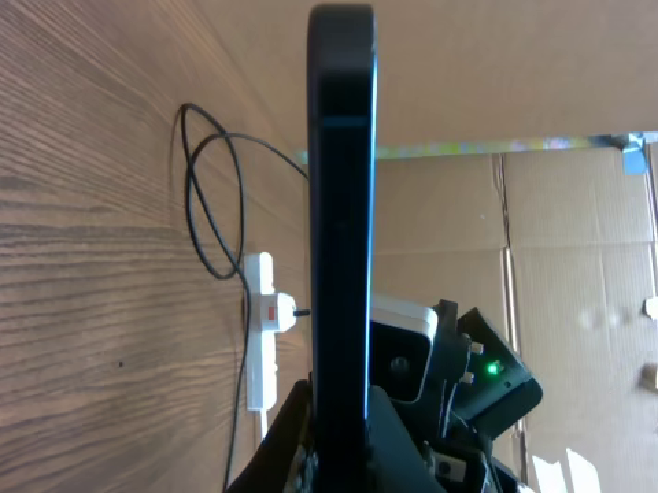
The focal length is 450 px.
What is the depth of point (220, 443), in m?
0.479
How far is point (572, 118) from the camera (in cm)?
83.1
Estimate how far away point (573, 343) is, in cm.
91.3
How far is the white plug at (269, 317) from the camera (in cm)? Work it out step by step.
Physical span ≈ 20.4 cm
Edge pixels: (269, 253), (271, 405)
Span in the image = √((271 - 269)² + (405 - 253)²) = 152 px
Depth = focal length × physical span / span in the image = 450 × 20.4 / 152 = 60.4 cm
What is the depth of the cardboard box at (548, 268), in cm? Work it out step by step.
Physical span ≈ 63.7 cm
Edge pixels: (541, 153), (560, 460)
Span in the image = √((560 - 541)² + (460 - 153)²) = 308 px
Depth = focal length × physical span / span in the image = 450 × 63.7 / 308 = 93.1 cm
